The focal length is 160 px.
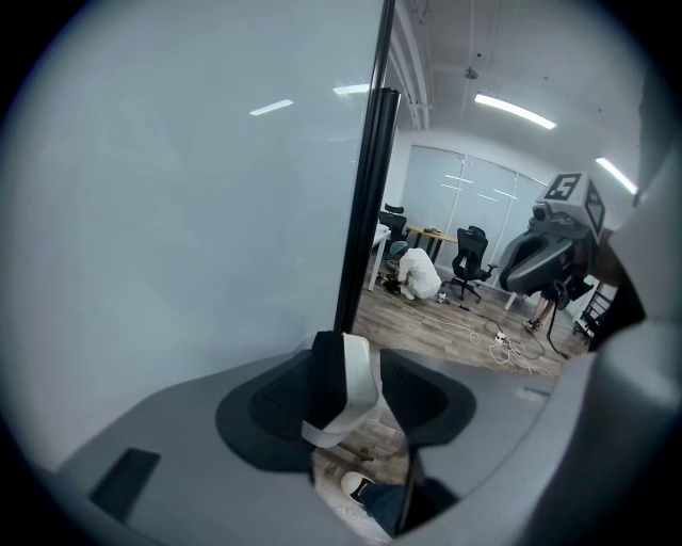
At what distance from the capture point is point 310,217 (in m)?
0.081

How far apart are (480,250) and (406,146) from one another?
102.82 inches

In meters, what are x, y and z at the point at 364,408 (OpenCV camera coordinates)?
(0.015, 0.091, 0.088)

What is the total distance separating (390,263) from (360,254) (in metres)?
2.774

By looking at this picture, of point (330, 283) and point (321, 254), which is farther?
point (330, 283)

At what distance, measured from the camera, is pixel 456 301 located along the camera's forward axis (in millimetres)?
2121

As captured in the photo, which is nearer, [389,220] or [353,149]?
[353,149]

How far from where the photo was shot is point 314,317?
126mm

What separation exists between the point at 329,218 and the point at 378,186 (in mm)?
68

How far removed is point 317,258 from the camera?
101 millimetres

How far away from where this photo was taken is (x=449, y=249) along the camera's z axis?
3077 mm

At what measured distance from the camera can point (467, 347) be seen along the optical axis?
135.2 centimetres

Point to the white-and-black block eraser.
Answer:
(341,389)

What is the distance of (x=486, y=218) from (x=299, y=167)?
3970mm

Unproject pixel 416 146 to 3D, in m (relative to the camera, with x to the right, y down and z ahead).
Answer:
(1.539, -2.666, 2.707)

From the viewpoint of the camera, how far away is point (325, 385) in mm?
86

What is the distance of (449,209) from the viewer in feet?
9.389

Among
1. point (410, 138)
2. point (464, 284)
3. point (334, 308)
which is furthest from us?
point (410, 138)
